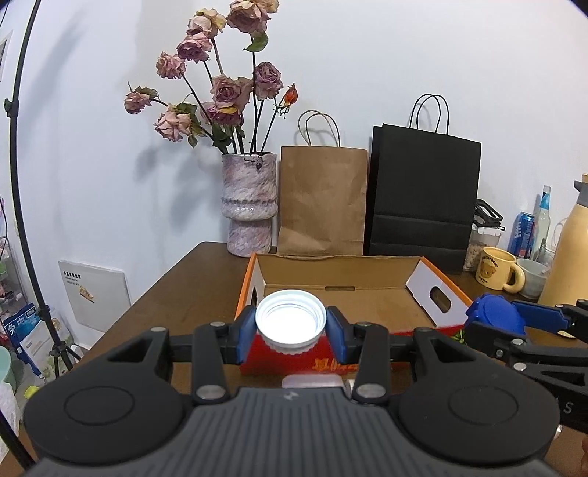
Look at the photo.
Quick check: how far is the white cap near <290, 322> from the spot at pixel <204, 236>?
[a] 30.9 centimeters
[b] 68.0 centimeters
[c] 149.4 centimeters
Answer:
b
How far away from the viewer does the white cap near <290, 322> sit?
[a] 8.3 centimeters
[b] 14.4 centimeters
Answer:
b
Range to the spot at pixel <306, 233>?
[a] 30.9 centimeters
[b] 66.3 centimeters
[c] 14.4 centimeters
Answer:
b
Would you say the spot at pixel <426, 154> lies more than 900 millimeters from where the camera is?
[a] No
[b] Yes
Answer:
a
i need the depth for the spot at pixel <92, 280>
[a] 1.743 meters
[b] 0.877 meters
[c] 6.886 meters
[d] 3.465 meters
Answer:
b
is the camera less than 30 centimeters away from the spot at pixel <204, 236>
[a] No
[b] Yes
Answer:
a
